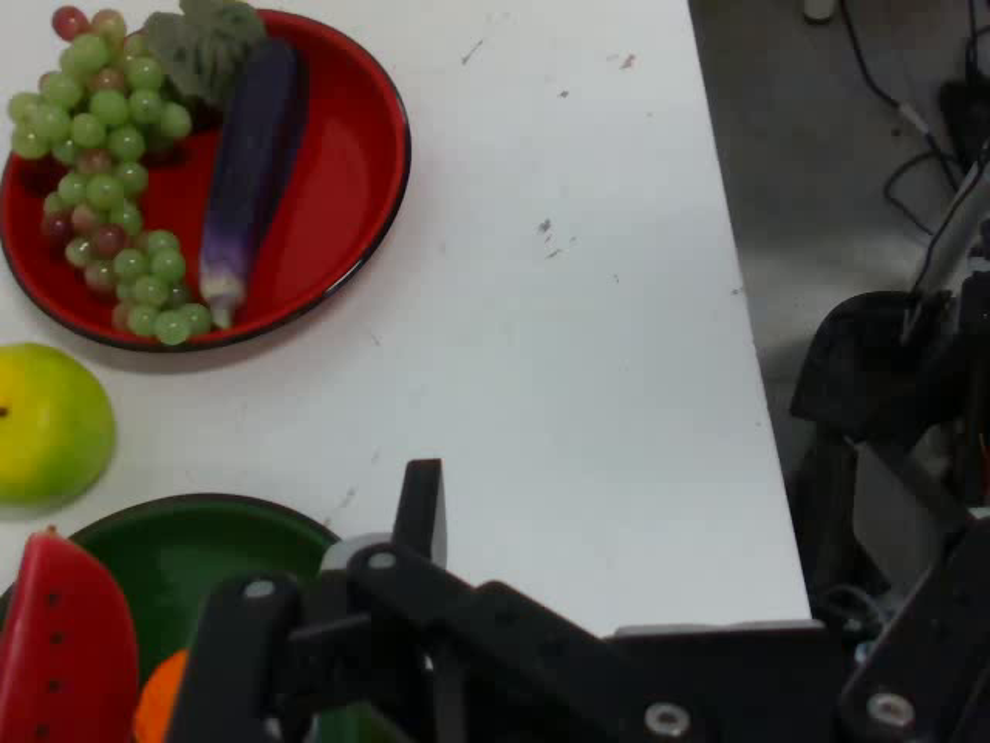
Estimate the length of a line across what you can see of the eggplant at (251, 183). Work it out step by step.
Actual size ~ 4.2 cm
Edge pixels: (214, 174), (283, 191)
Apparent size = sqrt((283 - 214)**2 + (191 - 174)**2) = 71 px
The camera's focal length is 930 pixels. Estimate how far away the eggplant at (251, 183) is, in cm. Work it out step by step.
Depth = focal length * actual size / apparent size = 930 * 4.2 / 71 = 55.0 cm
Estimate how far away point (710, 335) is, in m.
0.516
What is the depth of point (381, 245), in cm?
55.2
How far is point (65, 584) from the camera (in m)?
0.404
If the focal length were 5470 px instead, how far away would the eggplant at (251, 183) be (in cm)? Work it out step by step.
Depth = focal length * actual size / apparent size = 5470 * 4.2 / 71 = 323.6 cm
